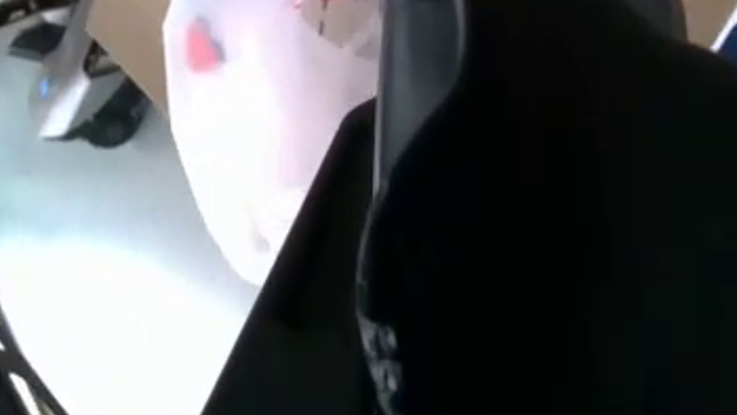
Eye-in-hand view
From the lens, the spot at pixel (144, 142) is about 201.3 cm away.
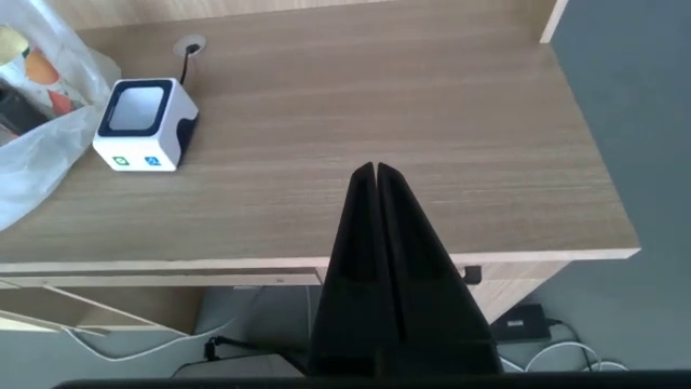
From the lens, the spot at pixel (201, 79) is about 55.3 cm away.
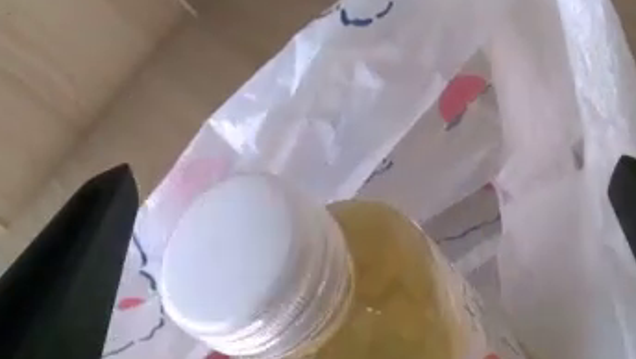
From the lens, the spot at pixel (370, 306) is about 14.0 cm away.
